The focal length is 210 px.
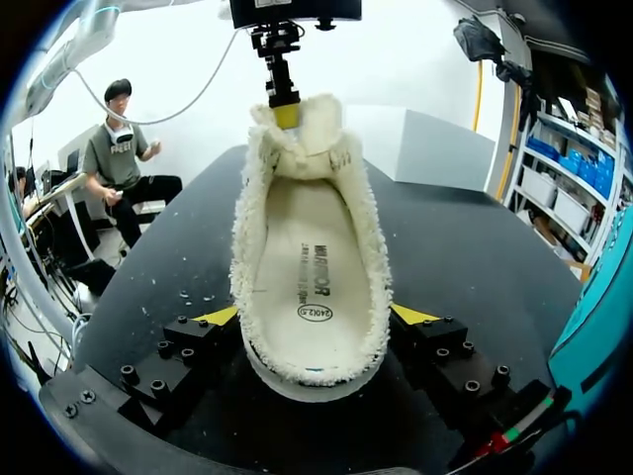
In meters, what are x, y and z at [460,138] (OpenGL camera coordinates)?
(0.295, 0.200, -0.327)

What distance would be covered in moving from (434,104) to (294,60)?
1116 millimetres

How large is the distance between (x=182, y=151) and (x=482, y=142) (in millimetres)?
1736

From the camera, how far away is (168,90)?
0.96m

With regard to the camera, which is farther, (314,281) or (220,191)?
(220,191)

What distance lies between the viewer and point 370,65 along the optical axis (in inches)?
43.52

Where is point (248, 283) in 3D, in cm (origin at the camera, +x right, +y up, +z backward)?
(-2.9, -2.0, -8.2)

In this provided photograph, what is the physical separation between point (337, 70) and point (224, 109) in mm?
836

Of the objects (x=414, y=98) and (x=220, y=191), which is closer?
(x=220, y=191)

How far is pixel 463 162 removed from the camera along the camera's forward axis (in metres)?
0.36

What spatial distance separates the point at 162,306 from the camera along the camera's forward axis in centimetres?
11.4

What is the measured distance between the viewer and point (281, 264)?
12.3 centimetres

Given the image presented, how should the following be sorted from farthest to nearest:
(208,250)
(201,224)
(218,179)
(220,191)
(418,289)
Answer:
1. (218,179)
2. (220,191)
3. (201,224)
4. (208,250)
5. (418,289)

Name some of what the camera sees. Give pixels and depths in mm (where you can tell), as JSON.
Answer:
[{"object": "insole", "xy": [312, 268], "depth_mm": 124}, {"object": "fleecy tongue", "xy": [298, 134]}]

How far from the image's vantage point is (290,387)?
0.07m

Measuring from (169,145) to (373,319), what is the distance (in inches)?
69.83

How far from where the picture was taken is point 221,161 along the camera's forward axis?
17.53 inches

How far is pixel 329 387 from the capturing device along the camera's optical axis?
0.07 m
